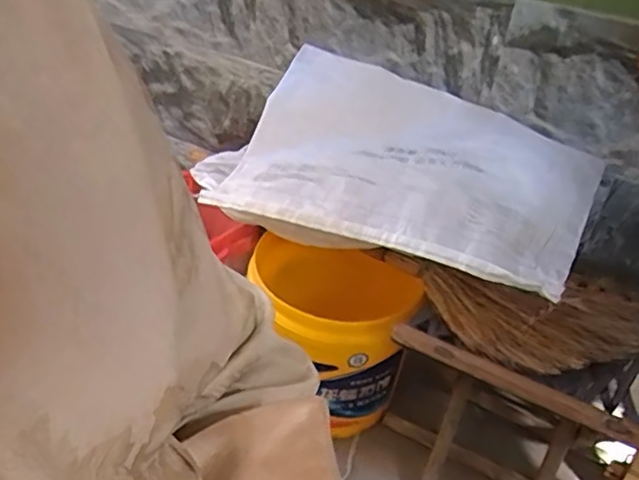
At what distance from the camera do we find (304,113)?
0.954m

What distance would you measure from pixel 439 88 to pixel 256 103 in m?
0.348

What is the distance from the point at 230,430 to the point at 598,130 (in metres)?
0.750

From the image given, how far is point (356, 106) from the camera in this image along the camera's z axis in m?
0.951

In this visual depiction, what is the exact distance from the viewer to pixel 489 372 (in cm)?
69.0

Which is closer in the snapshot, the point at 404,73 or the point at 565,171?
the point at 565,171

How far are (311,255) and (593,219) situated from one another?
17.19 inches

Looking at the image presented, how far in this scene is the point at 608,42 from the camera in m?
0.765

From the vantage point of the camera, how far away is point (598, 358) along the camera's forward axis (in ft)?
2.303

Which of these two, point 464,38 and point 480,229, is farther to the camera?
point 464,38

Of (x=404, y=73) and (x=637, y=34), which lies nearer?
(x=637, y=34)

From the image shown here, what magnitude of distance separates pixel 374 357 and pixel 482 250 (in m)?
0.242

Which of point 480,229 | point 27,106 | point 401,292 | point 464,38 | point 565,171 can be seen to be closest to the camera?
point 27,106

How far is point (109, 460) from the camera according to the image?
18.0 cm

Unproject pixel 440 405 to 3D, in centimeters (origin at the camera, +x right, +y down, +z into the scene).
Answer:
(20.1, 27.4, 103.1)

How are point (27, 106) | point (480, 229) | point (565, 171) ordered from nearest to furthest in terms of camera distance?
point (27, 106)
point (480, 229)
point (565, 171)

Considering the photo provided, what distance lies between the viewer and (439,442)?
89.4cm

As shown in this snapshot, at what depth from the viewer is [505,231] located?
70.9 centimetres

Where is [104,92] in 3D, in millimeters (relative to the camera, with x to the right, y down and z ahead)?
(-64, -44, 184)

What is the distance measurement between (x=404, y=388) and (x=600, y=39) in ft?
1.982

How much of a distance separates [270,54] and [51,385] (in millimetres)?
953

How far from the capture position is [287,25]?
100.6 cm

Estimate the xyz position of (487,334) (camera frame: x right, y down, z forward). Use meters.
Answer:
(0.197, 0.110, 0.725)
